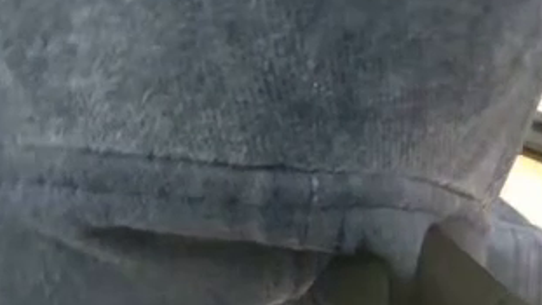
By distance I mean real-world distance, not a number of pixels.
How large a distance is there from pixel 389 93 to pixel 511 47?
0.02 meters

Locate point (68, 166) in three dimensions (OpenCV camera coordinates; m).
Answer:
(-0.032, 0.002, 0.094)

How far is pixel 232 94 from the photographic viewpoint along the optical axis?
0.09 metres

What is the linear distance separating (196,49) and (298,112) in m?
0.02

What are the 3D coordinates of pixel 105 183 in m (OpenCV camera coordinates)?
(-0.026, 0.005, 0.093)

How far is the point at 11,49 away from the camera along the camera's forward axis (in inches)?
3.67

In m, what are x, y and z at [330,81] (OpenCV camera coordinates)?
(0.010, -0.011, 0.089)

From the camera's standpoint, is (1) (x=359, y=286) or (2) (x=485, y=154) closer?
(1) (x=359, y=286)

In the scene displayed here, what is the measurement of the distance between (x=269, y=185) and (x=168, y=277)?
2.4 cm

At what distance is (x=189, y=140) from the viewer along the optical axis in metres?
0.09

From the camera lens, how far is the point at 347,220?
92 millimetres

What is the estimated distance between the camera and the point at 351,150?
0.308 feet

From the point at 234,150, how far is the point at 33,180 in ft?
0.10

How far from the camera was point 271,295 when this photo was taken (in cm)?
10.1

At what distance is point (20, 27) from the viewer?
92 millimetres

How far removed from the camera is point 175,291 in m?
0.10

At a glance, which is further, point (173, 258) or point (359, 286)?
point (173, 258)

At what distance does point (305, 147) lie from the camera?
0.09m

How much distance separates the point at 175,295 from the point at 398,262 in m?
0.04
